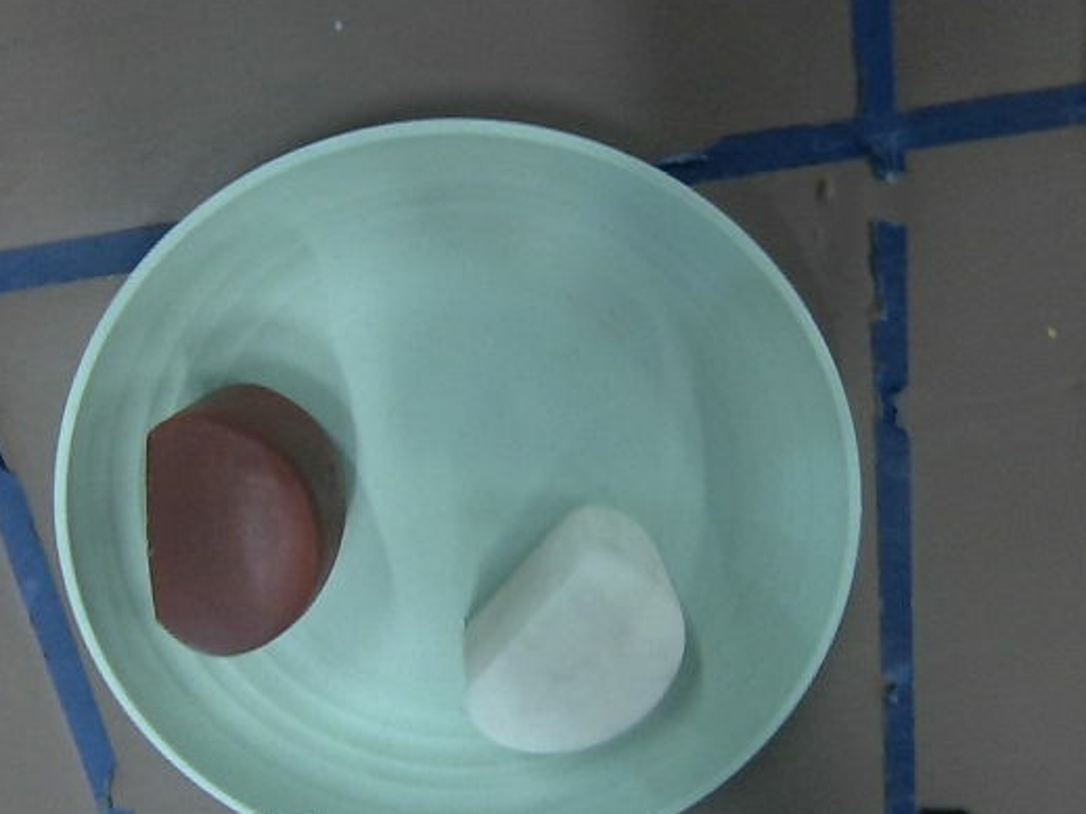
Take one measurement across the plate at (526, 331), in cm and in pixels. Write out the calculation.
Actual span ≈ 19.3 cm
Edge pixels: (57, 495), (858, 495)
Span in the image = 858 - 57 = 801 px
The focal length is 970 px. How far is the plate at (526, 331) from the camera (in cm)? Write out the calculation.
Distance = focal length × actual span / span in the image = 970 × 19.3 / 801 = 23.4 cm
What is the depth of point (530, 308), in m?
0.244
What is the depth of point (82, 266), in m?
0.238
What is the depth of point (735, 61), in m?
0.231
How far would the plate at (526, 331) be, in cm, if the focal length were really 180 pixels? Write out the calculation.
Distance = focal length × actual span / span in the image = 180 × 19.3 / 801 = 4.3 cm
